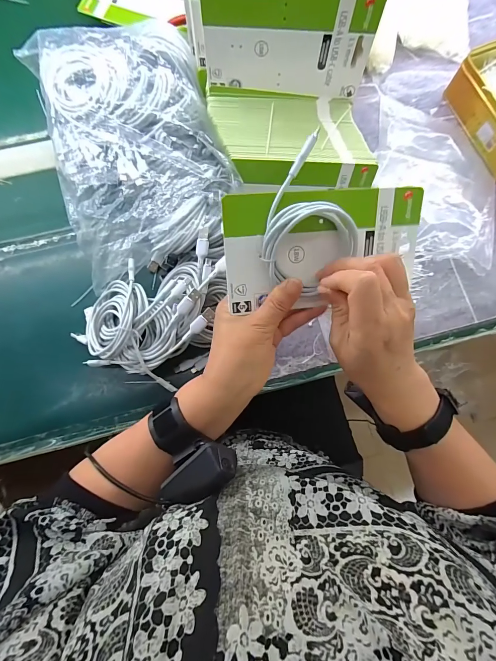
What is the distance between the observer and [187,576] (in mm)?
192

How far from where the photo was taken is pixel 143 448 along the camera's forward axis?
11.87 inches

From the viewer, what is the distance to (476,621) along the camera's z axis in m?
0.18

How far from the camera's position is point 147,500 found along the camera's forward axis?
0.959ft

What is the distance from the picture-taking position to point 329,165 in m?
0.38

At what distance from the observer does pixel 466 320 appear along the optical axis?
1.433 ft

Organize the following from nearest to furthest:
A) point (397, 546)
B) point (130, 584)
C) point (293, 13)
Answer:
point (130, 584), point (397, 546), point (293, 13)

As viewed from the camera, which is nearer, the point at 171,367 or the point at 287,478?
the point at 287,478

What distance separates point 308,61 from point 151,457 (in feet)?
1.50

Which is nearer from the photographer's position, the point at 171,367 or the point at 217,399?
the point at 217,399

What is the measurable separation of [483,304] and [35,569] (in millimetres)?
570

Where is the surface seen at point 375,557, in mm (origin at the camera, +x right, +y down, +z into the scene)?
(87, 156, 217)

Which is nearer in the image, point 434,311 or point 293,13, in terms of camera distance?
point 293,13

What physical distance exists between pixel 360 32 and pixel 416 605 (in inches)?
19.50

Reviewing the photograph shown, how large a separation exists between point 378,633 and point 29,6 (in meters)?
0.93

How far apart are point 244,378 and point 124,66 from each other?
397mm

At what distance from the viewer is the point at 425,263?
1.472ft

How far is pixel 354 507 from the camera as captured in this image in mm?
246

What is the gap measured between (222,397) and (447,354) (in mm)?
1119

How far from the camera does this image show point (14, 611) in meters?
0.19

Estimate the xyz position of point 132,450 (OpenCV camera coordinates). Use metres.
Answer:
(-0.111, 0.115, 0.302)

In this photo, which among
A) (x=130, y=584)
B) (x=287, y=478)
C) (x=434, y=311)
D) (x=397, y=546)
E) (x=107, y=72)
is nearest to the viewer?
(x=130, y=584)

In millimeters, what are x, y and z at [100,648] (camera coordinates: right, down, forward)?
(-76, 164, 162)
